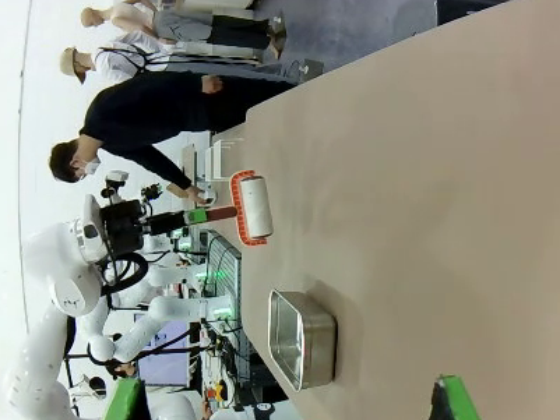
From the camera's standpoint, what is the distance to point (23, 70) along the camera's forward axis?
14.565ft

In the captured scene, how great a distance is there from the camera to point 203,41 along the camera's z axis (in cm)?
397.8

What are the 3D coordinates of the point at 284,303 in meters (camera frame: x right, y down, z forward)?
(0.007, 0.160, 0.857)

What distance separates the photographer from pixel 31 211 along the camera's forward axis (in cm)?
458.6

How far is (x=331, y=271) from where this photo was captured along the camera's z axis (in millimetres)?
741

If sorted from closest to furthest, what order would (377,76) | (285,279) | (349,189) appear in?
1. (377,76)
2. (349,189)
3. (285,279)

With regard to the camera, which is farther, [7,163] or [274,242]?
[7,163]

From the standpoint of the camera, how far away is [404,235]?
54.3 cm

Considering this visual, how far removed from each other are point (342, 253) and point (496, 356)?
340 mm

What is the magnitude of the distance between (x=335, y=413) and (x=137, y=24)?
380.3cm

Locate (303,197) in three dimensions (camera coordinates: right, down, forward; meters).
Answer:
(0.041, -0.022, 0.867)

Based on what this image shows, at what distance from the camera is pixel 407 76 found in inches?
21.12

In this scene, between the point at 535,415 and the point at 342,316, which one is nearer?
the point at 535,415

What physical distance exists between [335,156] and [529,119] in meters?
0.394

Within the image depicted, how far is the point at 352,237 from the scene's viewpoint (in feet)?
2.201

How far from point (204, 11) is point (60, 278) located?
14.275 ft

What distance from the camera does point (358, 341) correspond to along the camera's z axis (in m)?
0.645

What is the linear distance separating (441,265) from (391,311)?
119 mm

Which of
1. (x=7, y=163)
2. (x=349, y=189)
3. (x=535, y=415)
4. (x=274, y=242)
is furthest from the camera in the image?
(x=7, y=163)

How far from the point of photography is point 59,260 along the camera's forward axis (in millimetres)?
826

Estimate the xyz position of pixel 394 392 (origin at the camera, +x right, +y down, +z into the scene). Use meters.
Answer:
(0.132, 0.210, 0.546)

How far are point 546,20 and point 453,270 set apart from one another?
0.240 meters

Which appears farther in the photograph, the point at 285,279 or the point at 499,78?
the point at 285,279
